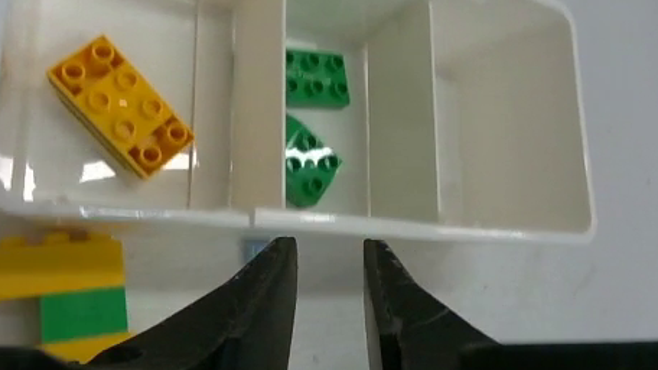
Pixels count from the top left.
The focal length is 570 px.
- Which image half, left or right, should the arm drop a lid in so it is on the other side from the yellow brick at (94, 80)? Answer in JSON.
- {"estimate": "right"}
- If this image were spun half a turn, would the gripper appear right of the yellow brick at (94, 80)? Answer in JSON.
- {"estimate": "no"}
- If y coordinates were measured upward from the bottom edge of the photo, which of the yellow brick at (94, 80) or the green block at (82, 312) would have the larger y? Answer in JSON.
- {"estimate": "the yellow brick"}
